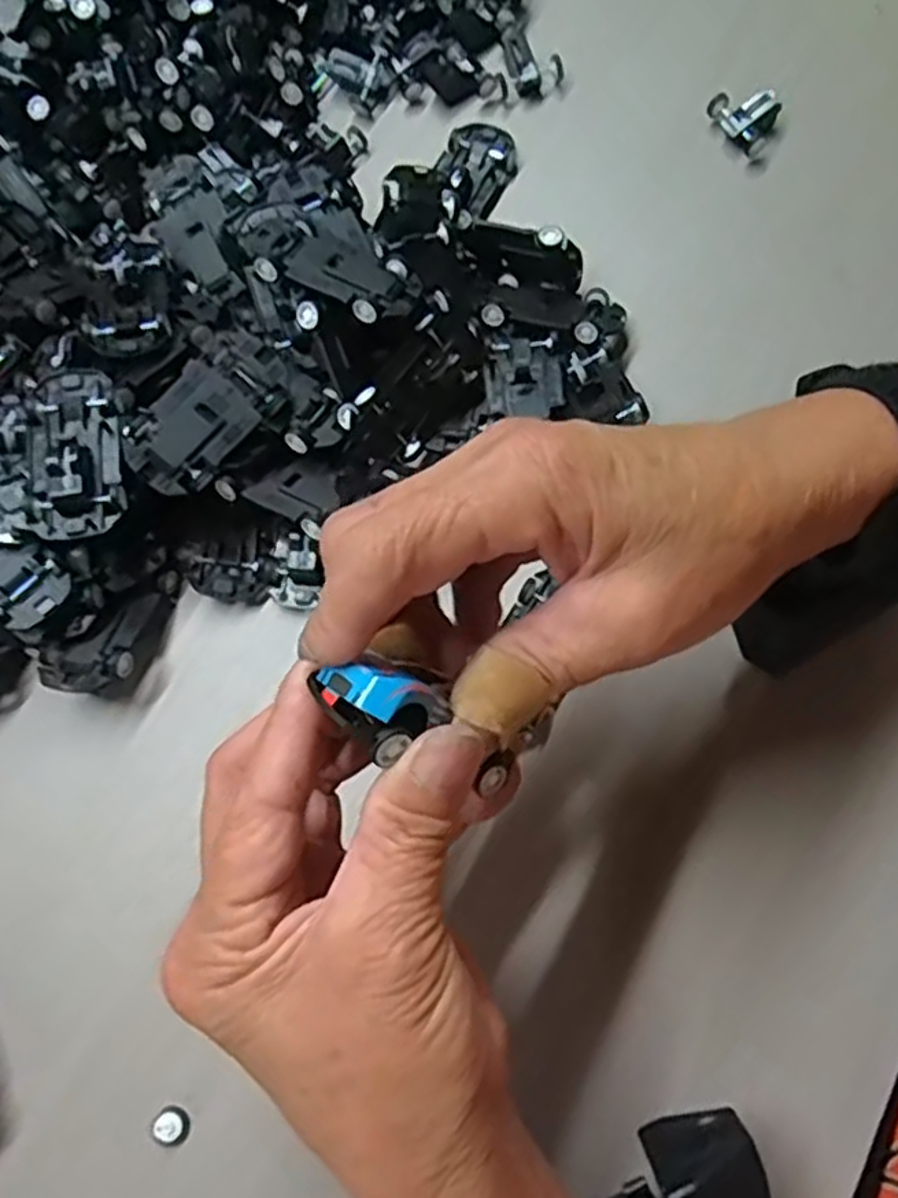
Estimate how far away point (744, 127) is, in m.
0.383
